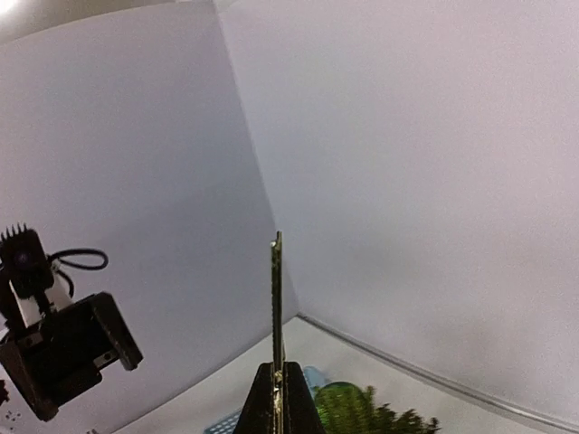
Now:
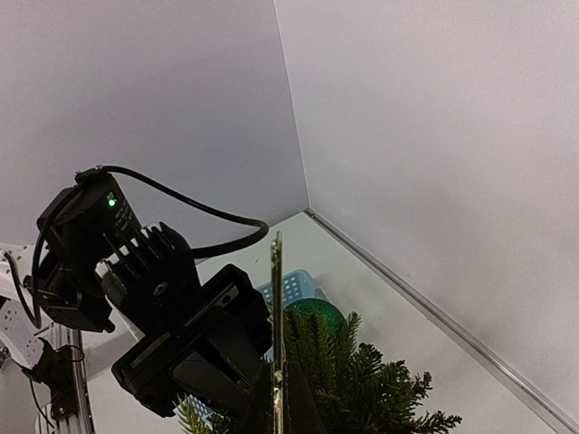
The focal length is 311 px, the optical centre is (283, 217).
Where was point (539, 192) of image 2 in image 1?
[489, 261]
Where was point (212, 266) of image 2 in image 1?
[224, 375]
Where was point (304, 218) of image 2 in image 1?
[297, 322]
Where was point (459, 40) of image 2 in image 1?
[409, 162]
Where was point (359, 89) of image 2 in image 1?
[334, 209]
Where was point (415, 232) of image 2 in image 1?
[399, 315]
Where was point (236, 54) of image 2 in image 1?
[225, 188]
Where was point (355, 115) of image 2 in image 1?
[333, 230]
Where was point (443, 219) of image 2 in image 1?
[420, 299]
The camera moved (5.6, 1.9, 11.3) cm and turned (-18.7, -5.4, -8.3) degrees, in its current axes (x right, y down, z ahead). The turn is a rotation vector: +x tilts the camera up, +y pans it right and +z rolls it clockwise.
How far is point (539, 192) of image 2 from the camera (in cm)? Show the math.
Match in image 1: (489, 261)
Lens distortion: too large to triangulate
Estimated depth ≈ 30.3 cm
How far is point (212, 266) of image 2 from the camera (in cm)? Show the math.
Match in image 1: (224, 375)
Lens distortion: too large to triangulate
Estimated depth ≈ 78.4 cm
